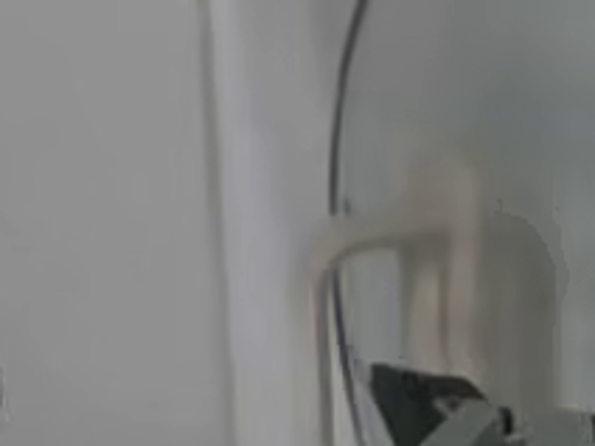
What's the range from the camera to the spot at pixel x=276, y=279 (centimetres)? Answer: Roughly 50.5 cm from the viewpoint.
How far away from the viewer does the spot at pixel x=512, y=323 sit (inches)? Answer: Somewhere near 11.1 in.
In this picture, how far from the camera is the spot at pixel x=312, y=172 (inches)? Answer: It's roughly 16.9 in from the lens.
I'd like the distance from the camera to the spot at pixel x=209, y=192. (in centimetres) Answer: It's about 62.2 cm away.
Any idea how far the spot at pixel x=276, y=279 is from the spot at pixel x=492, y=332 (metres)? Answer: 0.227 m or so.
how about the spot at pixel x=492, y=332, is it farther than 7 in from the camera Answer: Yes.
